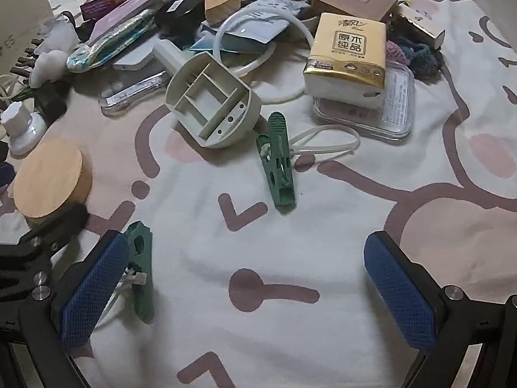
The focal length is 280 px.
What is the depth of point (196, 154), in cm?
18.4
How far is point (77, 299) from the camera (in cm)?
6.4
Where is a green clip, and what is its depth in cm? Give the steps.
Location: (276, 159)
Opposite edges: (268, 116), (281, 206)
Size in the image = √((281 − 268)² + (206 − 116)²) = 91 px
Actual size ≈ 5.1 cm
Depth = focal length × actual size ÷ size in the image = 280 × 5.1 ÷ 91 = 15.7 cm
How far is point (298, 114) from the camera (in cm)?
19.7
